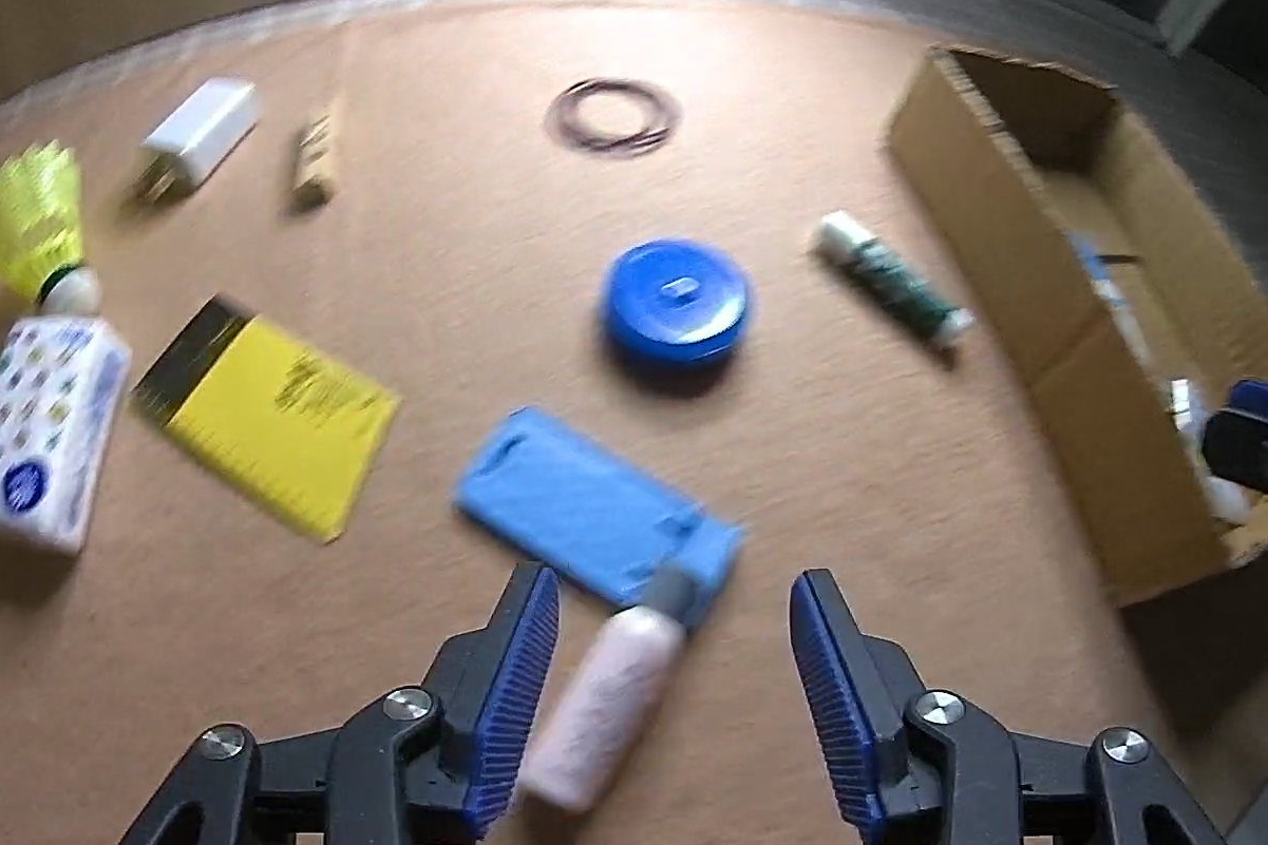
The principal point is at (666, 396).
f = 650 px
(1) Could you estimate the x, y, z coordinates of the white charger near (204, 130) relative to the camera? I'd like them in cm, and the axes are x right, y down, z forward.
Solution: (-19.9, -11.8, 20.2)
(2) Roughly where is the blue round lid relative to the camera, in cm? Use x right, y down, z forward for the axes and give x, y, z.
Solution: (0.0, -3.8, 21.4)
